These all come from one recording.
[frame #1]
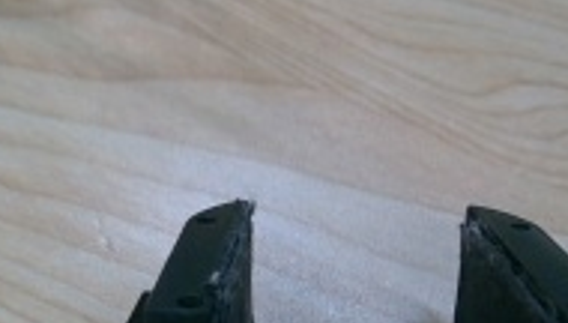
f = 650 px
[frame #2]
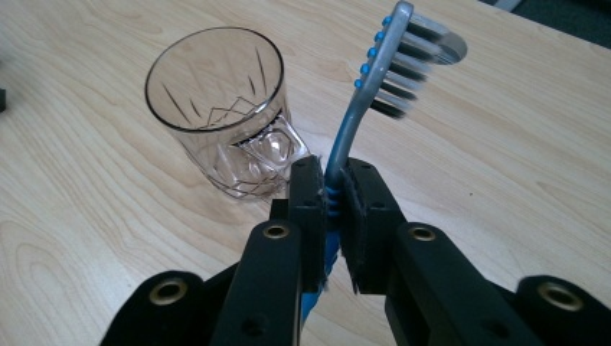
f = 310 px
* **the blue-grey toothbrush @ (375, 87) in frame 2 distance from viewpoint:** 0.091 m
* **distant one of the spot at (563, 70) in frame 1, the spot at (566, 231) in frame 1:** The spot at (563, 70) in frame 1
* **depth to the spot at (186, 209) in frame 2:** 0.245 m
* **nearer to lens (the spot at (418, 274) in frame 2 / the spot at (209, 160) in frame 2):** The spot at (418, 274) in frame 2
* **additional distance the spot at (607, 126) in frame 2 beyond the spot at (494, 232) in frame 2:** 0.035 m
